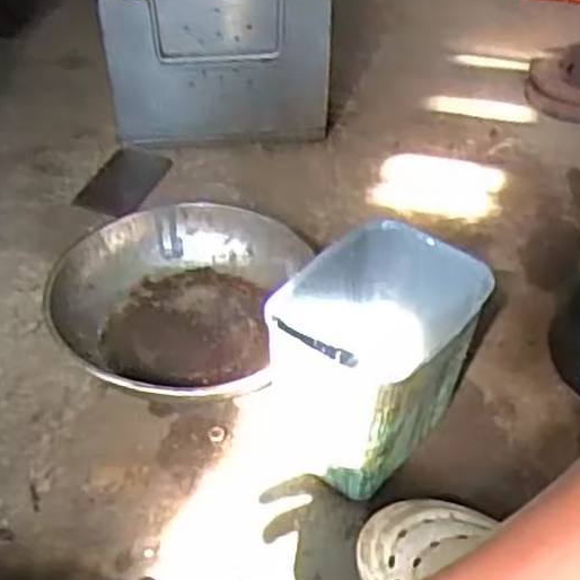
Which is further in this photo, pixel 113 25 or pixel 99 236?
pixel 113 25

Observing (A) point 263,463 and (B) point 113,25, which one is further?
(B) point 113,25

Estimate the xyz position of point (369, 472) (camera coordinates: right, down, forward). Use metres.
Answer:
(0.063, 0.143, 0.677)

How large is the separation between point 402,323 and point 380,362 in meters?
0.04

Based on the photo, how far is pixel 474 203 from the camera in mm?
1042

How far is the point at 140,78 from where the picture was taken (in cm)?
108.2

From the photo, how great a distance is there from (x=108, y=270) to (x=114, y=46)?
307mm

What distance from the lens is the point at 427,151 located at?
1.15 m

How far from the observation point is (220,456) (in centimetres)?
74.4

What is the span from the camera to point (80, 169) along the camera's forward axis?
3.677 ft

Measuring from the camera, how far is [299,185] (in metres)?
1.08

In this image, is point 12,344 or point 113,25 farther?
point 113,25

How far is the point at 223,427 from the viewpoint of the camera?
765 millimetres

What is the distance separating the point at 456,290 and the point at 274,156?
1.586ft

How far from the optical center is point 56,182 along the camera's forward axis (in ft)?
3.61

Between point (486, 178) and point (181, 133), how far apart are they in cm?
39.0

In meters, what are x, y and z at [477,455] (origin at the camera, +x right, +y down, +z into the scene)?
(0.165, 0.145, 0.753)

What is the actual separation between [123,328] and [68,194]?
29.0cm

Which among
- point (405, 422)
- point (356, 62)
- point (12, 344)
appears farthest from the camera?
point (356, 62)

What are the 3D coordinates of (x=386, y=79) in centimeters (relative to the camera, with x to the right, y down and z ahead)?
(13.8, -29.9, 127.4)

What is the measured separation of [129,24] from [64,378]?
0.45 m

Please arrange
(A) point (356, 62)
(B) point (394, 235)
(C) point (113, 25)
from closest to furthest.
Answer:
(B) point (394, 235) < (C) point (113, 25) < (A) point (356, 62)

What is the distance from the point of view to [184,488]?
0.72 m
